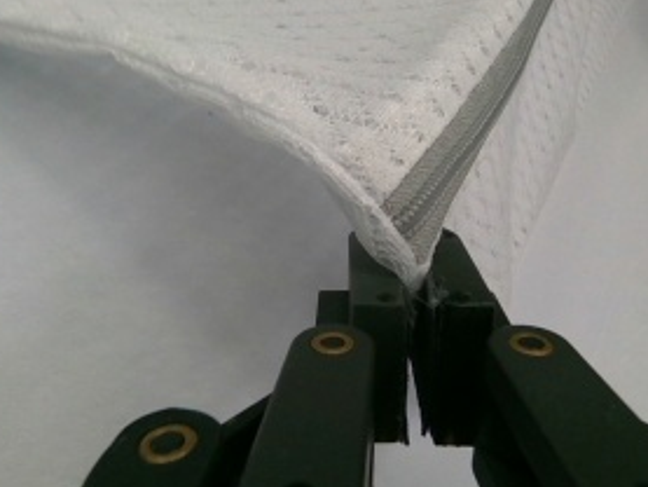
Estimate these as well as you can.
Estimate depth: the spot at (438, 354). 0.076 metres.
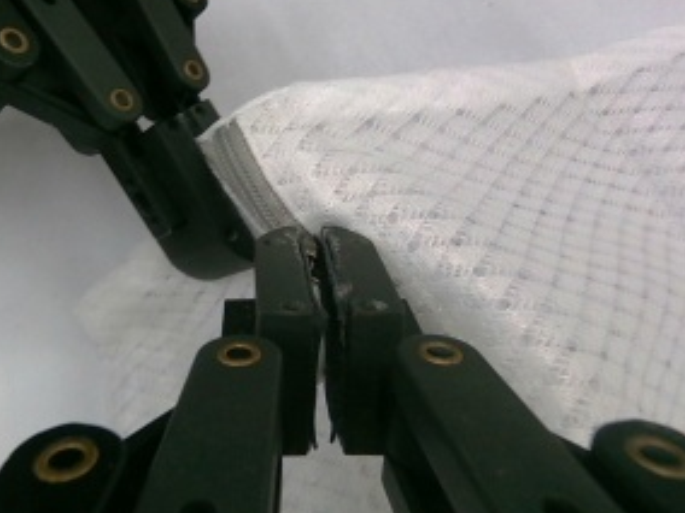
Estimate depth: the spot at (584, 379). 0.130 metres.
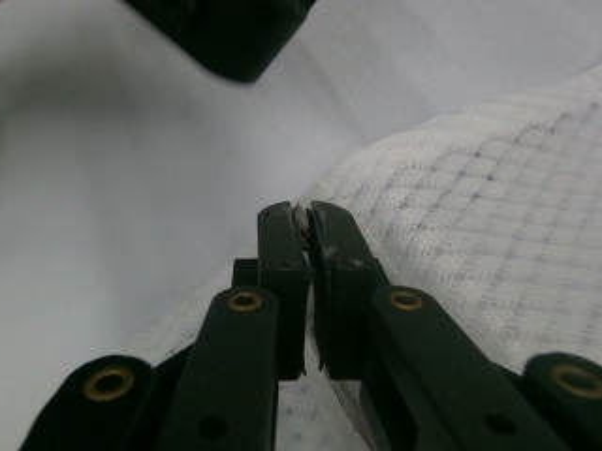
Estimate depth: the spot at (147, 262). 0.144 metres.
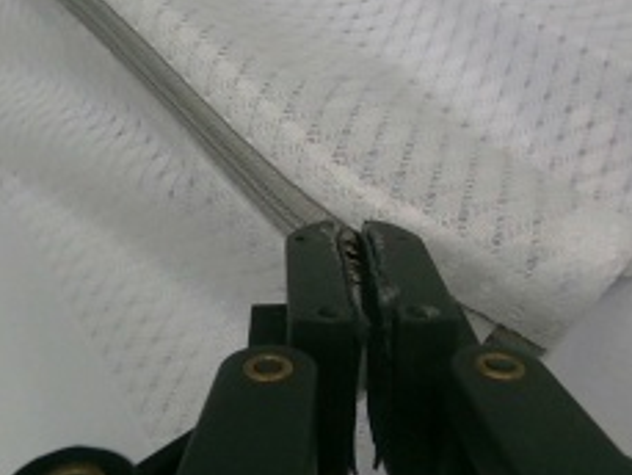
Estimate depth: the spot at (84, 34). 0.205 metres.
